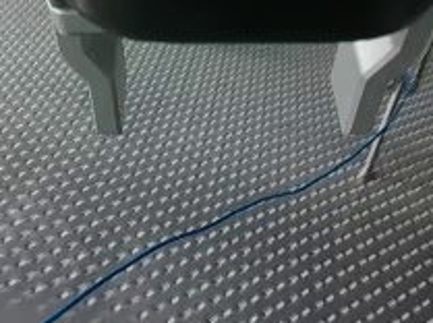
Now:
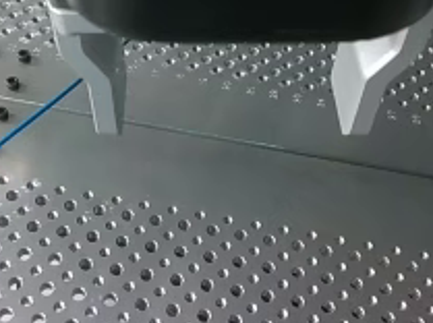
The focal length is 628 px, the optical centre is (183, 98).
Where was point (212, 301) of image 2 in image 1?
out of view
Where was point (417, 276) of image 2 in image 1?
out of view
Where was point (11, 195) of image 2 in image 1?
out of view
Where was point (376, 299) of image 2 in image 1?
out of view
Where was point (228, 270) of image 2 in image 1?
out of view
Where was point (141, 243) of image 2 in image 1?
out of view
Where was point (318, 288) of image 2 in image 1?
out of view
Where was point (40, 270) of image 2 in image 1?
out of view
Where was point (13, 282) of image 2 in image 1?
out of view
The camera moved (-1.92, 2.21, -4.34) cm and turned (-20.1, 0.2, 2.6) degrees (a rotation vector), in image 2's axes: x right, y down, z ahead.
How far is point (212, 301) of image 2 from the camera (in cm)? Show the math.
Same point in image 1: out of view, so can't triangulate
Estimated depth ≈ 40.2 cm
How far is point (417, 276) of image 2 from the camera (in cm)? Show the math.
Same point in image 1: out of view, so can't triangulate
Estimated depth ≈ 43.2 cm
